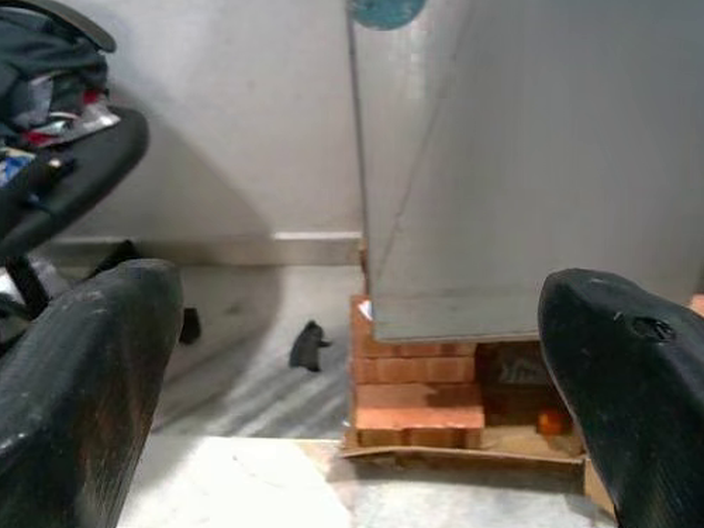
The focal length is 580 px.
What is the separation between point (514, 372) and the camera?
41.73 inches

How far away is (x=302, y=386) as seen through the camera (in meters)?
1.079

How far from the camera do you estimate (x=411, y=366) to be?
0.963 metres

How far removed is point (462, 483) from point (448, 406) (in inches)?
4.66

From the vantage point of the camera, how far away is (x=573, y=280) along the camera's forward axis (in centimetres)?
9.5

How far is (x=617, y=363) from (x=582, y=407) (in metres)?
0.013

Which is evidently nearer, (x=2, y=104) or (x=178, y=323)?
(x=178, y=323)

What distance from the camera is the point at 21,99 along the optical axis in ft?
2.854

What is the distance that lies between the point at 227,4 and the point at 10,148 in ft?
1.528

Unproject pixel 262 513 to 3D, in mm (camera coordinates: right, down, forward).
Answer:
(-140, 388, 889)

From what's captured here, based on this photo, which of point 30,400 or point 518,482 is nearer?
point 30,400

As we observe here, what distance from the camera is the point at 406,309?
0.863m

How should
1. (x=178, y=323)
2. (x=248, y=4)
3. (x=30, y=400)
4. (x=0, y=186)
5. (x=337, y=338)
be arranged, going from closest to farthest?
(x=30, y=400) < (x=178, y=323) < (x=0, y=186) < (x=248, y=4) < (x=337, y=338)

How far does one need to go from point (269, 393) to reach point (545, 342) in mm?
1016

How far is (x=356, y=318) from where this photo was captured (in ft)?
3.094

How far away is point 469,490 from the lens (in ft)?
2.932

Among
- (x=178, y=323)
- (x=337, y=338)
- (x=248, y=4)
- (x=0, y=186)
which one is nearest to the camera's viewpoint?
(x=178, y=323)

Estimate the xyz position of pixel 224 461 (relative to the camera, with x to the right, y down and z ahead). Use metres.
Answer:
(-0.217, 0.335, 0.965)

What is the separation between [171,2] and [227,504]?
89.6cm

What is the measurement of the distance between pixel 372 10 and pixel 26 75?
23.76 inches

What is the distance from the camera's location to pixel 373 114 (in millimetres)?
684

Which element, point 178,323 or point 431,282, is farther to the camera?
point 431,282

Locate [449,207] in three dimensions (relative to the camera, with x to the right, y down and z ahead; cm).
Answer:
(12.6, -7.3, 75.1)
